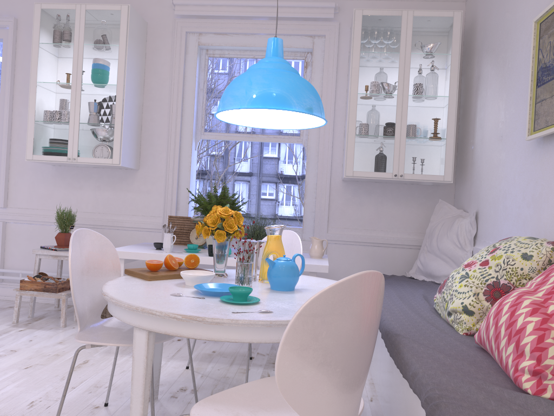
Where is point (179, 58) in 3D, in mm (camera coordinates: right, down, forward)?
(-863, -1317, 4240)

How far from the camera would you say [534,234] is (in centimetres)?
248

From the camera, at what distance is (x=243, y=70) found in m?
4.34

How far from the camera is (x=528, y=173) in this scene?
2.60m

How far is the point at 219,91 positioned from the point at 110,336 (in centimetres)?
292

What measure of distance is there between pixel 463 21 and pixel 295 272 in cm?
309

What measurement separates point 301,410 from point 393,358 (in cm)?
89

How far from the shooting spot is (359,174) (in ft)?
12.2

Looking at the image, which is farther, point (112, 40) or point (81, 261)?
point (112, 40)

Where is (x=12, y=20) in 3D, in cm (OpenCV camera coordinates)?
(-241, -170, 437)

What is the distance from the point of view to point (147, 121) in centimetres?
427

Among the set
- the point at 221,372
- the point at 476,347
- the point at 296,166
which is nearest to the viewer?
the point at 476,347

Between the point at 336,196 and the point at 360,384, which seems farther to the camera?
the point at 336,196

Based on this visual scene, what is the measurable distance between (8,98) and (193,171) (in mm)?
1812

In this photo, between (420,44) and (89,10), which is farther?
(89,10)

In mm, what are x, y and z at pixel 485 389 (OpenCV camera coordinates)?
(603, 526, 1391)

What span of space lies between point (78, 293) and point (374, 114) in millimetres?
2576

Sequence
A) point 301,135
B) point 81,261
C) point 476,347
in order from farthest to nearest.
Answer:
point 301,135, point 81,261, point 476,347

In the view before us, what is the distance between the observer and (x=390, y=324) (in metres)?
2.17

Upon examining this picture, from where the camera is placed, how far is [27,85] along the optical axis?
172 inches

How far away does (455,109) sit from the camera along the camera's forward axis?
3.64 m

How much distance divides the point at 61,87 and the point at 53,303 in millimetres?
1882

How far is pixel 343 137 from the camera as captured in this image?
4.11 meters
